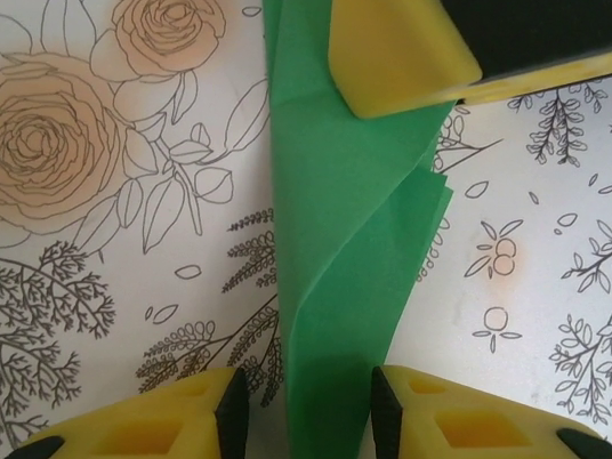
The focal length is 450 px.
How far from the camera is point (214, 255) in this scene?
10.0cm

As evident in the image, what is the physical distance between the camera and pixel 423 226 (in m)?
0.104

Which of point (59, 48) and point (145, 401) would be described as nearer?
point (145, 401)

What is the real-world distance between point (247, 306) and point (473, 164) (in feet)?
0.210

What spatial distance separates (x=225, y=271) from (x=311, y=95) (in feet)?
0.147

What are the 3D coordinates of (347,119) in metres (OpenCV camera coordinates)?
(0.009, -0.025, 0.100)

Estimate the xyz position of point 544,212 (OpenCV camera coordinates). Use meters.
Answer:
(0.058, -0.004, 0.108)

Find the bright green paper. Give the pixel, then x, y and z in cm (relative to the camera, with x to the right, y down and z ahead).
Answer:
(349, 211), at (1.0, -0.4, 9.7)

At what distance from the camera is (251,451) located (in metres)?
0.095

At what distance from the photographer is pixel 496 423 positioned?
0.226ft

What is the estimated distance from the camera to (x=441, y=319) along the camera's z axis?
10.3cm

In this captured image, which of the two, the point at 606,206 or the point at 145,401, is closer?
the point at 145,401

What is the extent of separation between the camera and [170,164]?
0.102 meters

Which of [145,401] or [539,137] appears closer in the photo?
[145,401]

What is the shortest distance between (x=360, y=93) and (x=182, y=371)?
0.070 metres

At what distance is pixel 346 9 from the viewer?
0.259 feet

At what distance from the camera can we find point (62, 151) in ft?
0.330

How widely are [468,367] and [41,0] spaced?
0.438 feet
